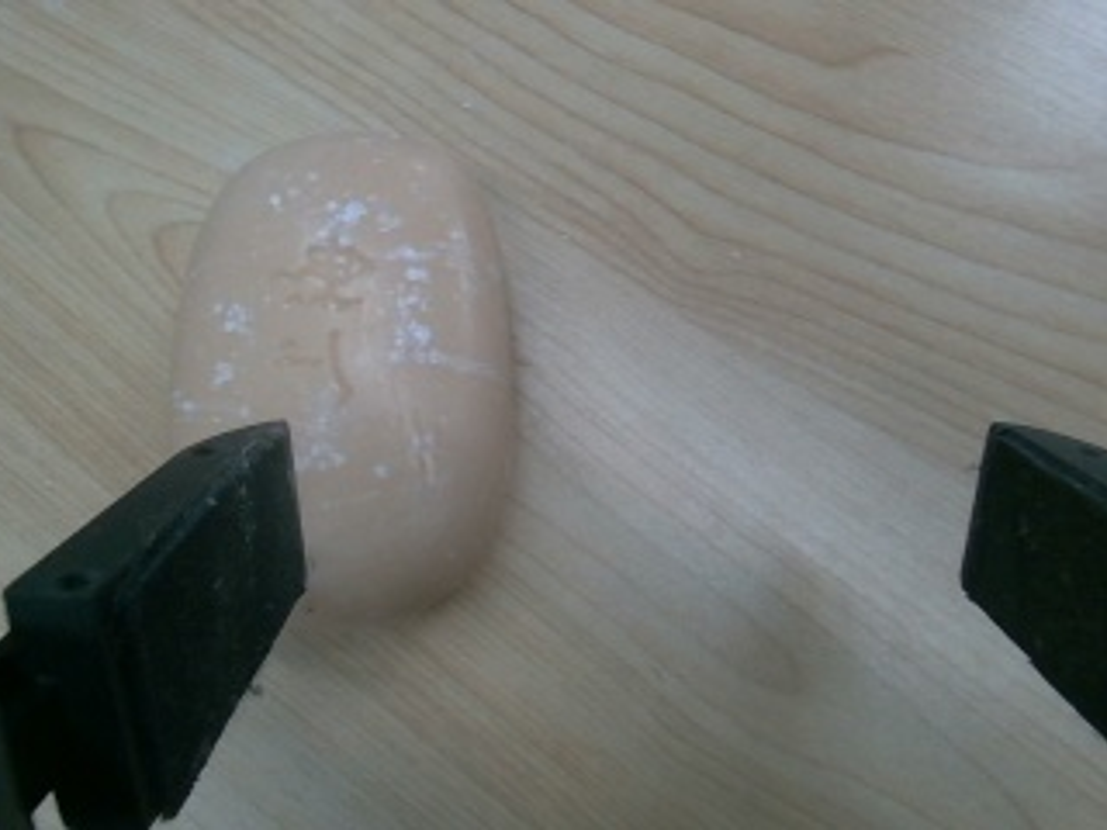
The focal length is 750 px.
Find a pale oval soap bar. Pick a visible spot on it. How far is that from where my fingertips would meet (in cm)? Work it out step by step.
Where the fingertips would meet: pixel (632, 458), depth ≈ 11.2 cm
Pale oval soap bar: pixel (344, 319), depth ≈ 12.2 cm
Forward = object depth − fingertip depth = 12.2 − 11.2 = 1.0 cm
Right of the fingertips ≈ -4.6 cm
Down from the fingertips ≈ -2.2 cm
Straight-line distance = √(forward² + right² + down²) = √(1.0² + (-4.6)² + (-2.2)²) = 5.2 cm
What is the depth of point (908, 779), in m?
0.122
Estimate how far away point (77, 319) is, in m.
0.153
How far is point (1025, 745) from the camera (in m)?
0.123
